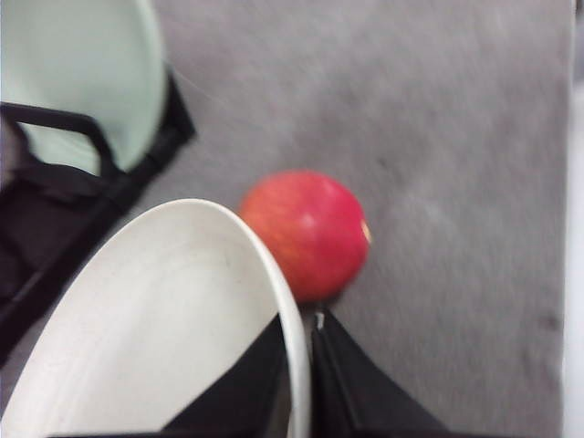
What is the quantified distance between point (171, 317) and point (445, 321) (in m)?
0.153

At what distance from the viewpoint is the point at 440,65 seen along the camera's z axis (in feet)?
1.330

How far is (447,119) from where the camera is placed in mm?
352

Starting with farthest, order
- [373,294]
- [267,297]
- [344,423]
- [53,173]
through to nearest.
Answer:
[53,173], [373,294], [267,297], [344,423]

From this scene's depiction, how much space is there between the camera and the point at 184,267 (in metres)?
0.204

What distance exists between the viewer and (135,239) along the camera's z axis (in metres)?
0.213

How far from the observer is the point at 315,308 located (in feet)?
0.842

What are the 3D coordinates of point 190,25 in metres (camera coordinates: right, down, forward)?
(-0.150, -0.256, 0.551)

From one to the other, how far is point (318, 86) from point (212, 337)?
30.1 cm

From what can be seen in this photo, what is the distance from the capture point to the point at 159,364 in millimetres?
195

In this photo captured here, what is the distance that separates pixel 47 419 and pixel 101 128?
195 millimetres

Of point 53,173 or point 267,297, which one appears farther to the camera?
point 53,173

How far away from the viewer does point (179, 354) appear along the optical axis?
0.623ft

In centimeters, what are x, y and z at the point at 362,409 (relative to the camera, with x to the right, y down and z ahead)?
(1.1, 3.4, 7.5)

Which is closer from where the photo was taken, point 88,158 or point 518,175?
point 518,175

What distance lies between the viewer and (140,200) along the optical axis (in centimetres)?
34.8

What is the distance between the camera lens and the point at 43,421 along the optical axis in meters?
0.206

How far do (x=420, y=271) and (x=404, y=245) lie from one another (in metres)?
0.022

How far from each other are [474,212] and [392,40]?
24.8 centimetres

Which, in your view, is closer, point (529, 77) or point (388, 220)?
point (388, 220)

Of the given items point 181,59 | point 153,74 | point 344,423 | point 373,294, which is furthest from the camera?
point 181,59

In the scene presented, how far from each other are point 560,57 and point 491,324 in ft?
0.942

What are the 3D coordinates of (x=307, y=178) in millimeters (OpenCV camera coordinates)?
(2, -23, 236)
